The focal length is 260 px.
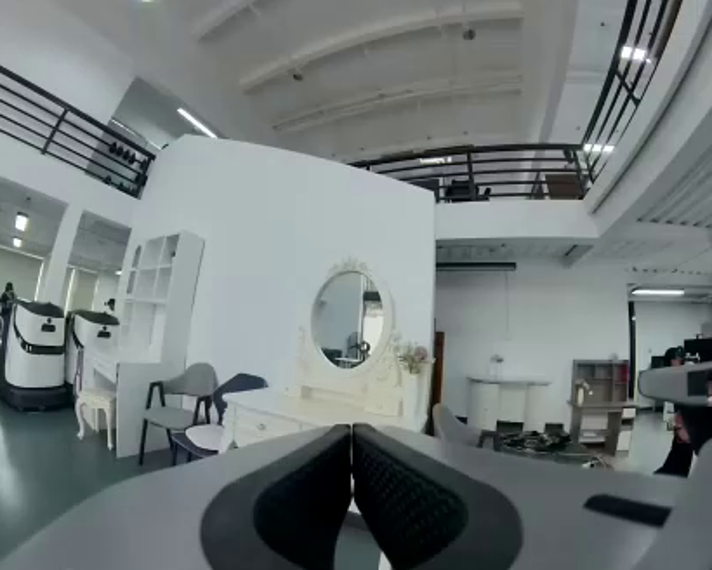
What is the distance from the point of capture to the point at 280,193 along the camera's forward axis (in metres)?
1.989

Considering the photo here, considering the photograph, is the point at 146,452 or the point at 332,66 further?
the point at 332,66

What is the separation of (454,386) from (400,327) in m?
2.875

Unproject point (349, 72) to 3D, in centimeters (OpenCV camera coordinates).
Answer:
(-9.9, -434.1, 456.4)

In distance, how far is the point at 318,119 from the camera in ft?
18.437

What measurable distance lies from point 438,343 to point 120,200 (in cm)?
460.2

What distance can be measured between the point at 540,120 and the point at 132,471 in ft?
24.100

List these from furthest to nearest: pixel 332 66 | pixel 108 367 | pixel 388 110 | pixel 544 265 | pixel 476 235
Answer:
pixel 388 110 > pixel 332 66 > pixel 544 265 > pixel 476 235 > pixel 108 367

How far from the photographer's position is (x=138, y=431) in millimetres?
1471

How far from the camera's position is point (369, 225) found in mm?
1635

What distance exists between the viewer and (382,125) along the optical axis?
5774 millimetres

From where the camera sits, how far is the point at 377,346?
1.400m

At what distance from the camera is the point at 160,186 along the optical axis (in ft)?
9.586

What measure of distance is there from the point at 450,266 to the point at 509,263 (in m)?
0.856

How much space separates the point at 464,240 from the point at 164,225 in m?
3.612

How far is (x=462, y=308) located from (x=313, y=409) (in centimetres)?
329.3

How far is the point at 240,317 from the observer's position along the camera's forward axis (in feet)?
6.077

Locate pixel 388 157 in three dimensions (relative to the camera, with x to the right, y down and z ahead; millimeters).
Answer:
(509, -2019, 3934)

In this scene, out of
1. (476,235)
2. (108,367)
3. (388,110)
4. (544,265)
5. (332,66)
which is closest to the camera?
(108,367)

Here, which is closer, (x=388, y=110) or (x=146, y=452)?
(x=146, y=452)

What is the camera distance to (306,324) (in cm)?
162.5

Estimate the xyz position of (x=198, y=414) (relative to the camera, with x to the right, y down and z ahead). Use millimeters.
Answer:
(-1058, 865, 1485)

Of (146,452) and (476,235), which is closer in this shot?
(146,452)
